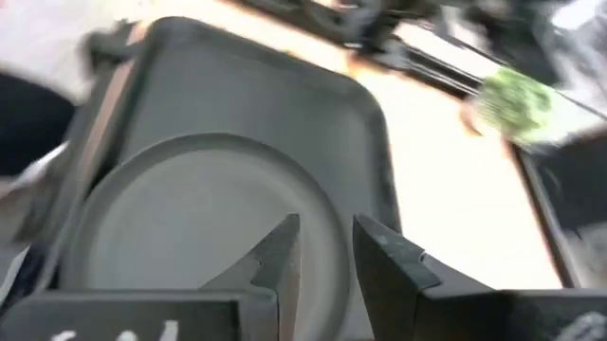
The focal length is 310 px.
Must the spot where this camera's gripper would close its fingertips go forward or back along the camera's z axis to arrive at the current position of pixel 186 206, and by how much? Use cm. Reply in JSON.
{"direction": "forward", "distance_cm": 19.3}

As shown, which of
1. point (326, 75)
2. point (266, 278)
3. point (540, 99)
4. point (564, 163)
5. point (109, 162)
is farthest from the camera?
point (564, 163)

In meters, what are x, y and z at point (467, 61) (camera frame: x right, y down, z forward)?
(0.385, -0.259, 0.706)

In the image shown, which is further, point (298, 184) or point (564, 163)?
point (564, 163)

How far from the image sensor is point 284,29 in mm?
490

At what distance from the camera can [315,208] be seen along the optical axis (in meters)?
0.369

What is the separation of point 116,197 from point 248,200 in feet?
0.410

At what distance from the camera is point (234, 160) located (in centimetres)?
34.9

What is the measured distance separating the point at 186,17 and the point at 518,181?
25.99 inches

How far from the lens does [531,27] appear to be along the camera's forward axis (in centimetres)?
31.0

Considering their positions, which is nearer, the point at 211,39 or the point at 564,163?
the point at 211,39

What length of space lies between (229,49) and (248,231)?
0.837ft

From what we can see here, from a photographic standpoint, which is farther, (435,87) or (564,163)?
(564,163)

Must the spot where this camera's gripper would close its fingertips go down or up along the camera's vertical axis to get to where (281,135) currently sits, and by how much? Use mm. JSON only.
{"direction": "up", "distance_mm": 66}

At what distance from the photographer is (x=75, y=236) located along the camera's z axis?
9.46 inches

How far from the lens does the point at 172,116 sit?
0.339 m

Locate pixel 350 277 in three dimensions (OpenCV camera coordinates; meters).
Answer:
(0.056, 0.119, 0.348)

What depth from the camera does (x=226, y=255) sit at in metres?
0.298

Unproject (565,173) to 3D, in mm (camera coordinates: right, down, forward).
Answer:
(1791, 10, 2052)

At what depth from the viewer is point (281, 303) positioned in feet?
0.213

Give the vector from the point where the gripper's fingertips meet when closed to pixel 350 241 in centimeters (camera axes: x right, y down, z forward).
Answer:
(4.9, 6.5, 26.1)

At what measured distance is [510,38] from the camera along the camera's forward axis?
1.059ft

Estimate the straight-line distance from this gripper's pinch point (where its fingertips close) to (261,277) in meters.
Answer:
0.050

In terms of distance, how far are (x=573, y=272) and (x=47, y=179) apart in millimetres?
754

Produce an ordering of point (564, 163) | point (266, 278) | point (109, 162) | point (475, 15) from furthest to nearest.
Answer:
point (564, 163)
point (475, 15)
point (109, 162)
point (266, 278)

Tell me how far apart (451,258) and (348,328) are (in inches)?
8.02

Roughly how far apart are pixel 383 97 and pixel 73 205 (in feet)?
1.521
